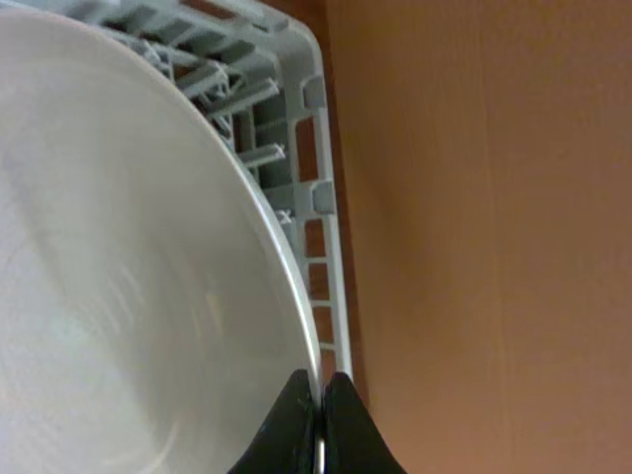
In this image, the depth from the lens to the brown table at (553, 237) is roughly 385mm.
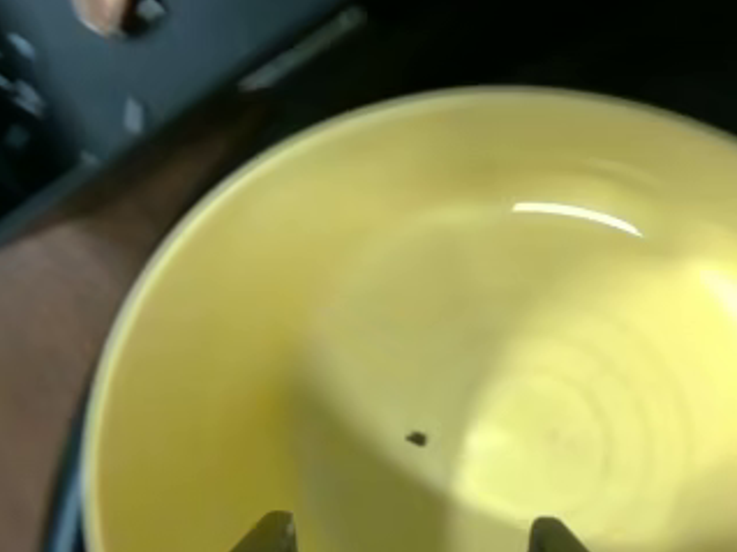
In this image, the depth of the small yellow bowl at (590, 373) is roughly 121mm.
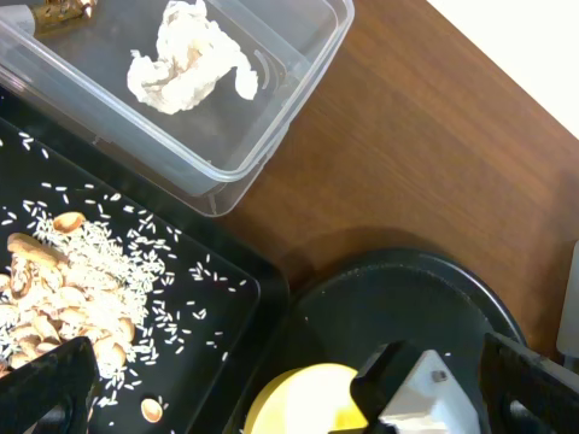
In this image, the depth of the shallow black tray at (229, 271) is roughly 324mm.
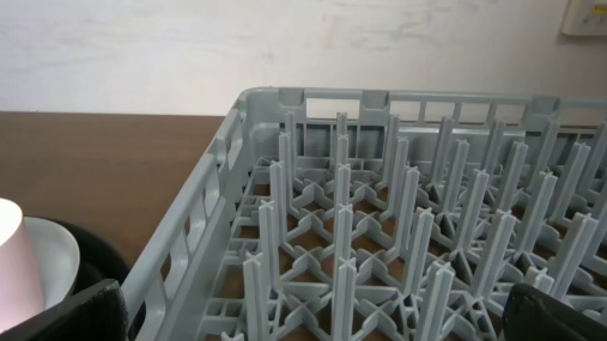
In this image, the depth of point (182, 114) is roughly 638mm.
